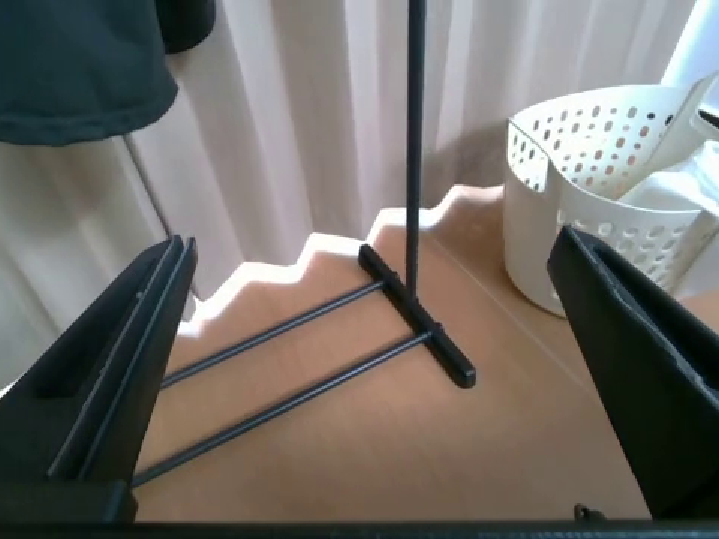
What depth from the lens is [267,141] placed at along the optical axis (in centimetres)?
91.2

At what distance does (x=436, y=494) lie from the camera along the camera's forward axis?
78.8 centimetres

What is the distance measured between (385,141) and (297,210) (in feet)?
0.805

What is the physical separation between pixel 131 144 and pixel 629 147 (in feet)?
3.251

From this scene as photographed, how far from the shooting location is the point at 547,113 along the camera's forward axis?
1006 mm

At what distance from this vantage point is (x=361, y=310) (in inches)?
42.03

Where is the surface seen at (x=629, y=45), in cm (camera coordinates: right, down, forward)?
(67.4, -56.0, 123.9)

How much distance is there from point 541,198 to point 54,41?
28.90 inches

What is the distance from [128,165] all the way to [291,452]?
0.564 m

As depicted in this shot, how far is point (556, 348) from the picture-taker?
96.7 centimetres

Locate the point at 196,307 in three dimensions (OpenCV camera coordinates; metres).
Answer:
(-0.356, 0.084, 1.052)

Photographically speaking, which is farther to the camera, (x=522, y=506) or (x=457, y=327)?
(x=457, y=327)

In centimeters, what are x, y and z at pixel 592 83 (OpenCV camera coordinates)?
(58.6, -47.1, 125.0)

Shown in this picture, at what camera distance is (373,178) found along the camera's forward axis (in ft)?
3.600

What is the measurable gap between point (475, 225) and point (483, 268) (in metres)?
0.155

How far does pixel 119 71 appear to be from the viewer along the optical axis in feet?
1.080

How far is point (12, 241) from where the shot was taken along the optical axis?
762mm

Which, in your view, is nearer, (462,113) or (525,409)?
(525,409)

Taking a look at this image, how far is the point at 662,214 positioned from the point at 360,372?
0.568m

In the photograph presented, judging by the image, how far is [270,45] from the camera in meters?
0.823

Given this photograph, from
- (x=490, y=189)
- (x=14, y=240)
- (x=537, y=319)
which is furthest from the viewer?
(x=490, y=189)

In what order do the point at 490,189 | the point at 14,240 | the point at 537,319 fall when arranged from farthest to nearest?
the point at 490,189
the point at 537,319
the point at 14,240

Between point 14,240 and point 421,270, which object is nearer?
point 14,240
